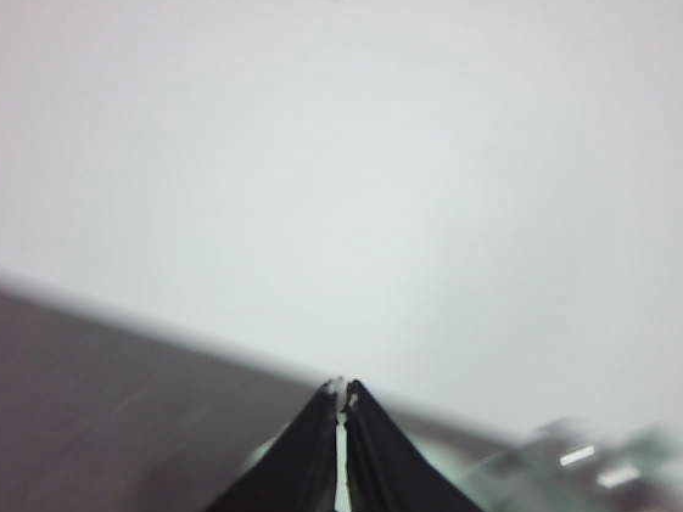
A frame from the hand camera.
Estimate how far from the lens the point at (346, 150) is. (in inches) -> 29 inches.
Estimate how far from the lens the point at (167, 187) is. (in inches) -> 28 inches.
Estimate how far from the lens the point at (279, 139) is. (in inches) -> 28 inches.
Estimate how far from the lens the point at (518, 342) is. (in inches) -> 33 inches.
Estimate how far from the lens the point at (61, 343) is. (in inches) -> 22 inches.
